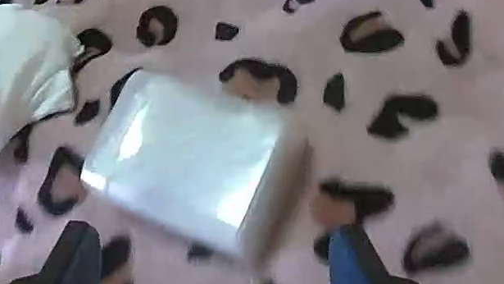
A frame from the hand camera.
Q1. Between the crumpled white sock near (10, 89) and the flat rectangular packet near (194, 167), which would min() with key set to pixel x return, the flat rectangular packet near (194, 167) or the crumpled white sock near (10, 89)?
A1. the crumpled white sock

Q2. With x set to the crumpled white sock near (10, 89)'s center column, would img[:, :x] contain the flat rectangular packet near (194, 167)'s center?
A2. no

